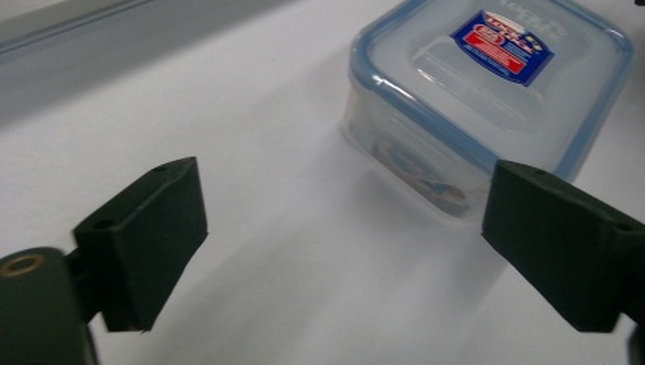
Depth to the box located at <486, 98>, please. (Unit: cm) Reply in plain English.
The box located at <486, 98> sits 12.0 cm from the camera.

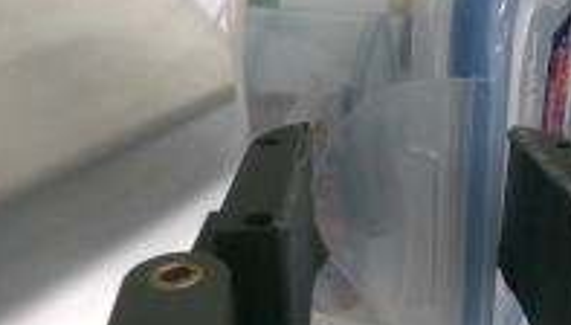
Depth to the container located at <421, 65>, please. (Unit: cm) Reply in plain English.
The container located at <421, 65> sits 10.2 cm from the camera.

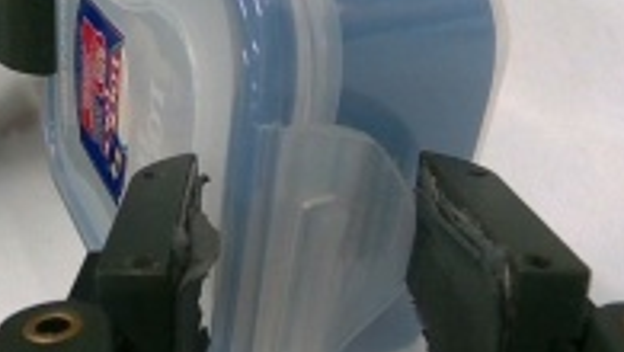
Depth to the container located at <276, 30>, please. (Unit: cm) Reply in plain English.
The container located at <276, 30> sits 8.0 cm from the camera.

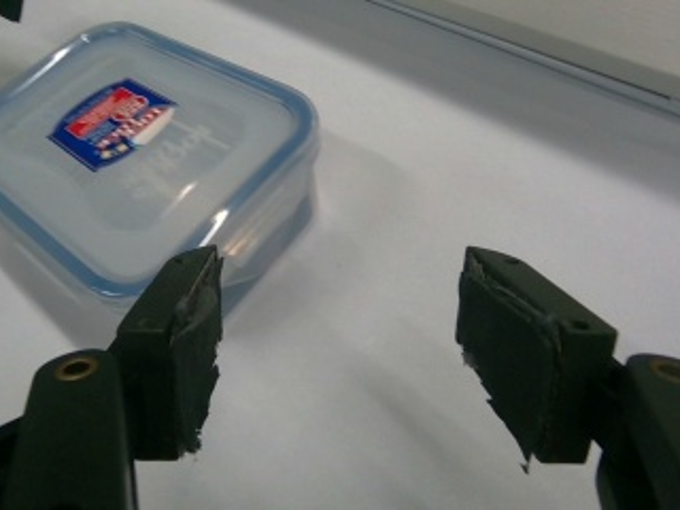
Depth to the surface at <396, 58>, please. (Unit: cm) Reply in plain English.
The surface at <396, 58> sits 23.7 cm from the camera.

